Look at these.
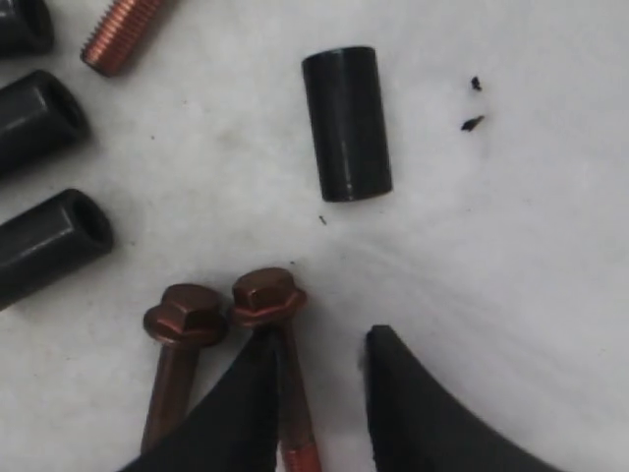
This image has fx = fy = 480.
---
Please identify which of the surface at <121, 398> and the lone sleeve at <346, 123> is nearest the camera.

lone sleeve at <346, 123>

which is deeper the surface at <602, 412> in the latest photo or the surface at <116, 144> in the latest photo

surface at <602, 412> in the latest photo

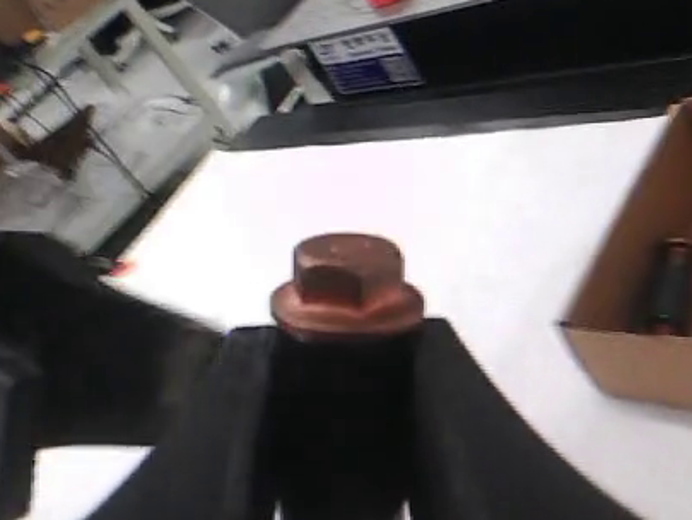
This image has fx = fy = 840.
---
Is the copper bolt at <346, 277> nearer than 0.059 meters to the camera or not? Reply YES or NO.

NO

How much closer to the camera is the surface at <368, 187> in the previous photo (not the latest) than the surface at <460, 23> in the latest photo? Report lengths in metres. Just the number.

0.559

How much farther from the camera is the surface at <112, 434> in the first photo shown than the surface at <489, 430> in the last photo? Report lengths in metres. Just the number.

0.045

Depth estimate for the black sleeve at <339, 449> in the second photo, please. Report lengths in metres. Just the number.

0.103

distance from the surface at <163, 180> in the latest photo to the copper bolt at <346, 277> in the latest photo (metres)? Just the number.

2.358

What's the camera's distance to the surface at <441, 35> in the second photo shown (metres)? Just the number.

0.687

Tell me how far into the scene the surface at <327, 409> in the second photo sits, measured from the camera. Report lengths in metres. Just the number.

0.101

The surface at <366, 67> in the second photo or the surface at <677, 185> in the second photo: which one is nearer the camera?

surface at <677, 185> in the second photo

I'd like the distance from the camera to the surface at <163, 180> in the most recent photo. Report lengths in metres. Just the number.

2.386

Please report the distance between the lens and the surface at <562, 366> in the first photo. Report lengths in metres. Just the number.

0.135

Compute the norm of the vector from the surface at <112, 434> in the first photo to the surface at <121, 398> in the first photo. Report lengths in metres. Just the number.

0.011

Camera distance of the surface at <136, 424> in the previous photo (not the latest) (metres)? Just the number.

0.129

